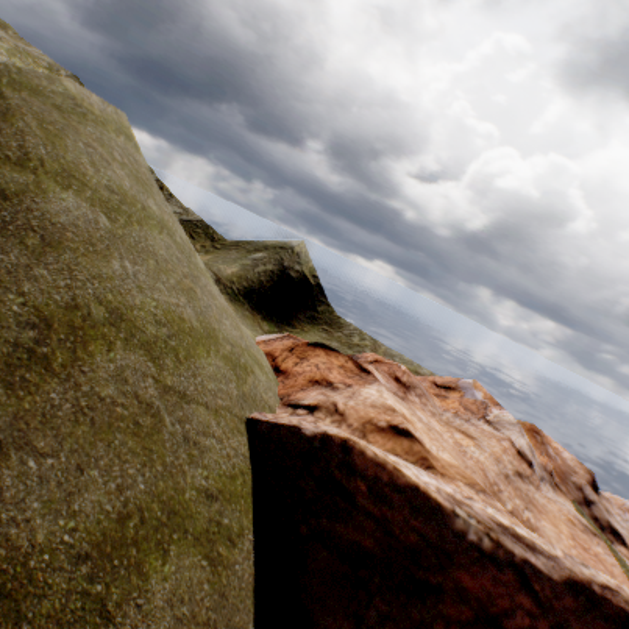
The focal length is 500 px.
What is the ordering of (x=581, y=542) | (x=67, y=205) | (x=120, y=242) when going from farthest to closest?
(x=581, y=542), (x=120, y=242), (x=67, y=205)

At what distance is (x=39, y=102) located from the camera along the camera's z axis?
11.4m

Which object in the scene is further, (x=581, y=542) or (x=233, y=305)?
(x=233, y=305)

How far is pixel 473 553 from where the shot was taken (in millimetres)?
11137

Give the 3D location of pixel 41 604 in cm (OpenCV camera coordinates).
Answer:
(-360, 378, 655)

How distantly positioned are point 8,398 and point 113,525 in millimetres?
2520

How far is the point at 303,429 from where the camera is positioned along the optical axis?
11878 millimetres

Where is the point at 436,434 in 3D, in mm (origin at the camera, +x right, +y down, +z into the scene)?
(3859, 3833, 16636)

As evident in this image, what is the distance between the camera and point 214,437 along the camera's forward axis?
1061 centimetres

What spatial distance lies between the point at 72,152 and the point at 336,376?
1015 cm

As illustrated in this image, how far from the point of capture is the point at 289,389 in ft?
50.5

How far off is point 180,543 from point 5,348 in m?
4.38

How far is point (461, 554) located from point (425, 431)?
490cm

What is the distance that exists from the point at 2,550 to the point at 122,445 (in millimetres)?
2328

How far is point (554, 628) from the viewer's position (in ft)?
35.3

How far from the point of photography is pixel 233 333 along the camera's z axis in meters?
14.4

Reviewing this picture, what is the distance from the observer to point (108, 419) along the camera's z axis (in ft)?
27.7

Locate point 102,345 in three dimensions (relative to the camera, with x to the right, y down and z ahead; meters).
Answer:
(-3.91, 0.56, 8.96)

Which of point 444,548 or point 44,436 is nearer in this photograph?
point 44,436

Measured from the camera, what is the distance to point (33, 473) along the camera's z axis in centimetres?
709

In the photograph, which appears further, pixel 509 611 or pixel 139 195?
pixel 139 195

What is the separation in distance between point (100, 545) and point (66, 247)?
5.32 m

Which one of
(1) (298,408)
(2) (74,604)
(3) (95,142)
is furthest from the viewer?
(1) (298,408)
